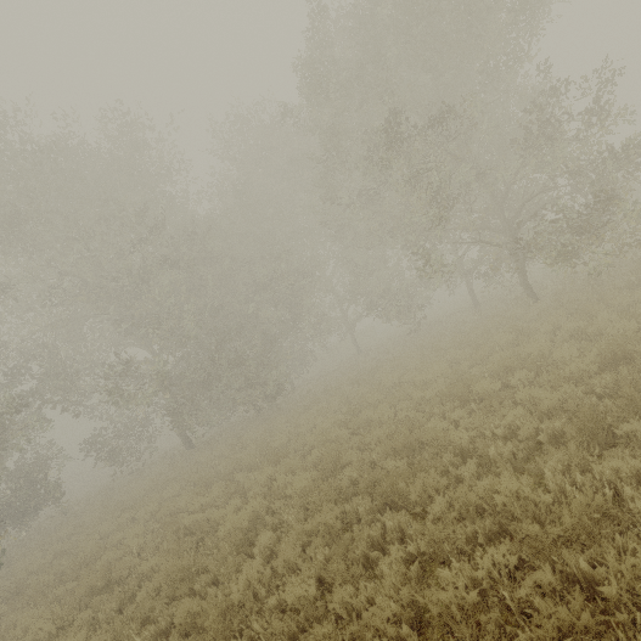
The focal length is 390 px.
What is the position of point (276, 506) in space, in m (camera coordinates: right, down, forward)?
(-0.86, 3.79, 7.81)

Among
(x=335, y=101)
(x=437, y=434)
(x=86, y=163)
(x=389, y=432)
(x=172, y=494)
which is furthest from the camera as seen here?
(x=86, y=163)

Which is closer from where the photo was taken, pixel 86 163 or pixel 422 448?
pixel 422 448

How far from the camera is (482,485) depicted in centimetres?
510

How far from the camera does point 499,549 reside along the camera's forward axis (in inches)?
155

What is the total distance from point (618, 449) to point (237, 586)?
17.5 feet

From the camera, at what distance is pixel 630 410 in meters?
5.09

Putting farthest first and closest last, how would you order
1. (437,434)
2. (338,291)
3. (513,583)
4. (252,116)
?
(338,291)
(252,116)
(437,434)
(513,583)

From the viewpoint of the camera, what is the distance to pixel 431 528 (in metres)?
4.46

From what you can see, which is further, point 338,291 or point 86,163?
point 338,291

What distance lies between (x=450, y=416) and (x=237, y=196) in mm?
18608

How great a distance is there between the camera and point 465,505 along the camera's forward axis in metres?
4.89

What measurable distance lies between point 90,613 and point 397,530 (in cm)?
631

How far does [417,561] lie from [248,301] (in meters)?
18.0

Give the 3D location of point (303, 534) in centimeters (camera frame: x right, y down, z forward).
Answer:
(-26, 355, 632)

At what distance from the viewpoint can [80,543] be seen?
13.7 metres

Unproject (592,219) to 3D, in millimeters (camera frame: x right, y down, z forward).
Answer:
(8228, -3014, 11365)

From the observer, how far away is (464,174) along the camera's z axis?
1341cm

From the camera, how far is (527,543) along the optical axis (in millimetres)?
3732

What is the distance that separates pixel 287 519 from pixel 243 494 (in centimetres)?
413

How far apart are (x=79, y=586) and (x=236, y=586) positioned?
612 cm

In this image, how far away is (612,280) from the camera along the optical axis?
12.9m

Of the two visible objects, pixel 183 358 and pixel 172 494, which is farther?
pixel 183 358
